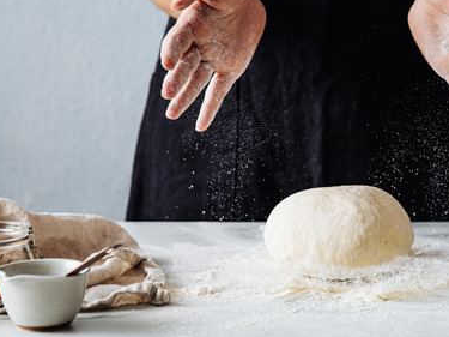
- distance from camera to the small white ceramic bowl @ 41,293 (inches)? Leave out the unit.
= 33.9
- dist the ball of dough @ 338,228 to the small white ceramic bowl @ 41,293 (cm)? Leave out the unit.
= 27.1
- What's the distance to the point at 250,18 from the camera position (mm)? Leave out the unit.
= 1199
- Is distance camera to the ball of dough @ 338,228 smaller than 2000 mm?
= yes
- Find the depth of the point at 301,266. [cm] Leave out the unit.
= 102.1
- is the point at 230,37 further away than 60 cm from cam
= yes
